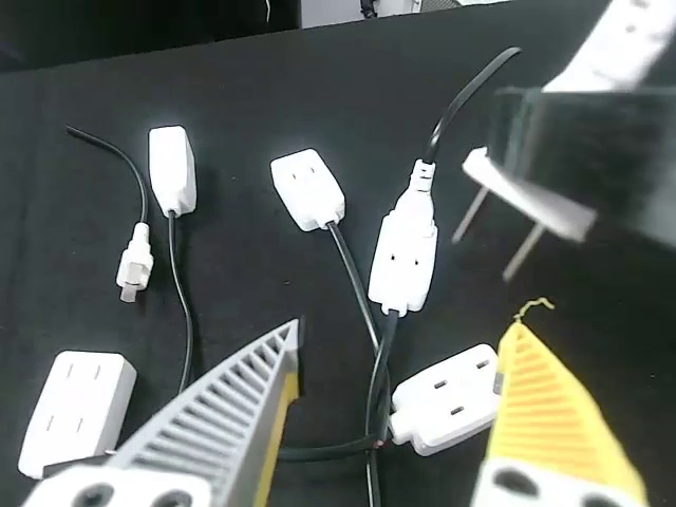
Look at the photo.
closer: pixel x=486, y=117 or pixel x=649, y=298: pixel x=649, y=298
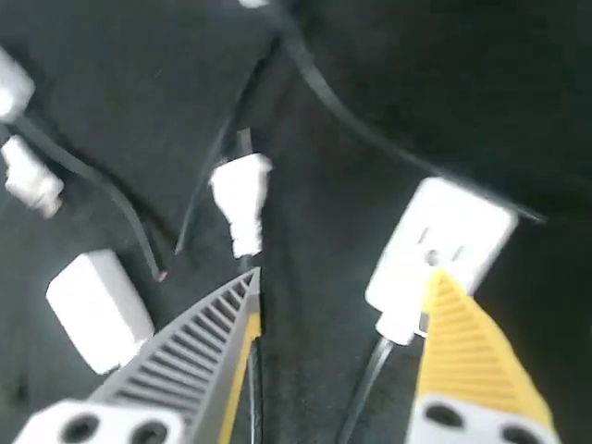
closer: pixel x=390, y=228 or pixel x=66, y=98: pixel x=390, y=228
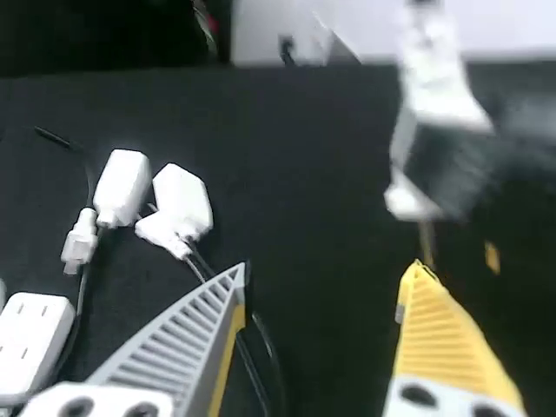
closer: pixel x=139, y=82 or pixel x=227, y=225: pixel x=227, y=225
